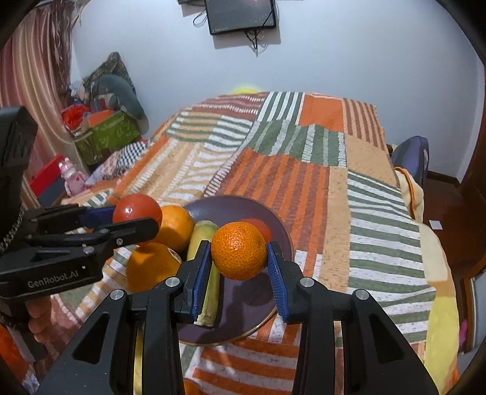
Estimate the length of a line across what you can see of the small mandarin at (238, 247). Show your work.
Physical span ≈ 3.3 cm
Opposite edges: (211, 242), (267, 254)
Span in pixels = √((267 - 211)² + (254 - 242)²) = 57 px
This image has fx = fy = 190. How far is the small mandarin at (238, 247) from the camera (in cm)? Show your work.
Depth = focal length × physical span / span in pixels = 190 × 3.3 / 57 = 11.0 cm
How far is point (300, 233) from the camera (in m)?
0.216
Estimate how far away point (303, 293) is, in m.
0.070
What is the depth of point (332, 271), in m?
0.174
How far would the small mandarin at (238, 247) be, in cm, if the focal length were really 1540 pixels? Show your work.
Depth = focal length × physical span / span in pixels = 1540 × 3.3 / 57 = 89.2 cm
